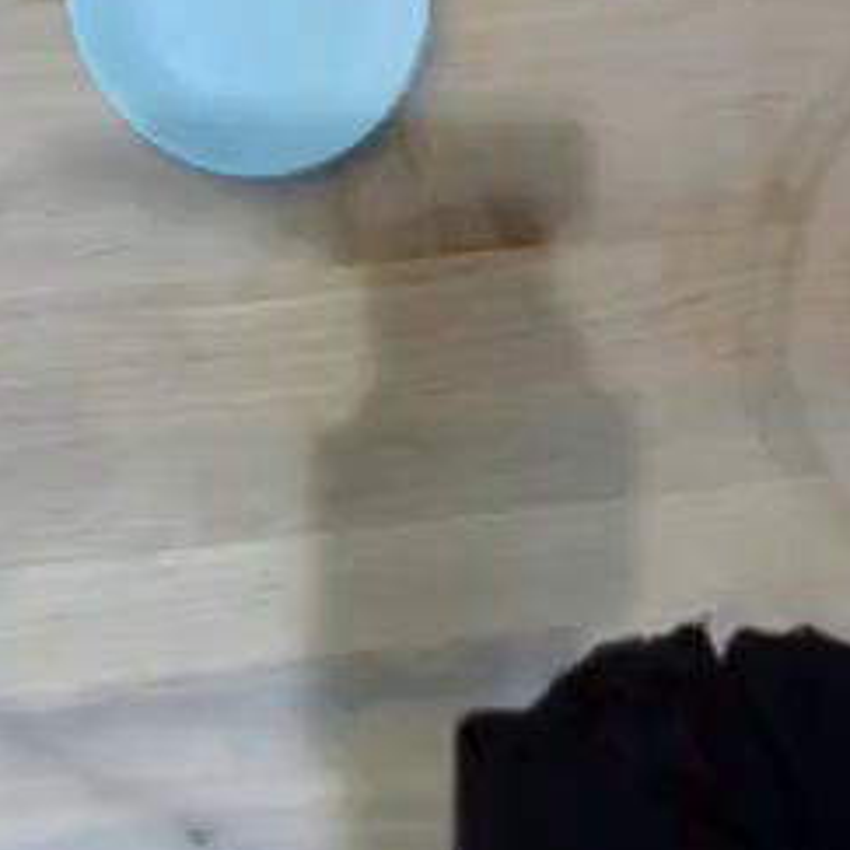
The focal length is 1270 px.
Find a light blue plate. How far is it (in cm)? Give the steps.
Pixel: (246, 22)
Edge pixels: (82, 50), (421, 50)
Apparent size = 421 − 82 = 339 px
Physical size ≈ 10.8 cm
Depth = focal length × physical size ÷ apparent size = 1270 × 10.8 ÷ 339 = 40.5 cm
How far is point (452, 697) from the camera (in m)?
0.472
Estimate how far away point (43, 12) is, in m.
0.408
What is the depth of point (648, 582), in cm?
47.1
